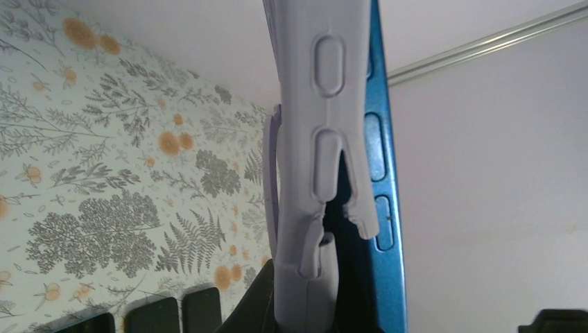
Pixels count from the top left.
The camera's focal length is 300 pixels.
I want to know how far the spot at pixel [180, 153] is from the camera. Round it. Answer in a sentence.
The spot at pixel [180, 153] has a depth from the camera of 49 centimetres.
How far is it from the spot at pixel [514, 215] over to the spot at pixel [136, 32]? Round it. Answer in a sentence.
Measured in 3D, the distance from the spot at pixel [514, 215] to the spot at pixel [136, 32] is 80 centimetres.
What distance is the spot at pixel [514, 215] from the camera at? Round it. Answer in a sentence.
The z-distance from the camera to the spot at pixel [514, 215] is 64 centimetres.
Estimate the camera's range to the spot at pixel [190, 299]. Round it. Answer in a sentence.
The spot at pixel [190, 299] lies at roughly 42 centimetres from the camera.
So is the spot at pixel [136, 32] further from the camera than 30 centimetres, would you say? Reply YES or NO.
YES
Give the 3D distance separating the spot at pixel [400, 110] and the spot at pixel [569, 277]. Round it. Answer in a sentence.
As the crow flies, the spot at pixel [400, 110] to the spot at pixel [569, 277] is 49 centimetres.
